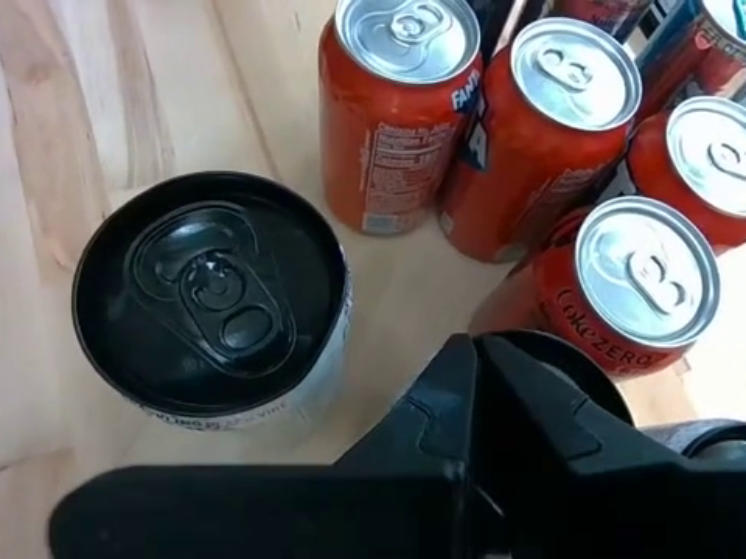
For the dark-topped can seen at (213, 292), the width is 56 mm.
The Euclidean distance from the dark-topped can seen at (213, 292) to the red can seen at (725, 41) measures 218 mm.
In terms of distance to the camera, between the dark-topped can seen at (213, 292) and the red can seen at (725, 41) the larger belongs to the red can.
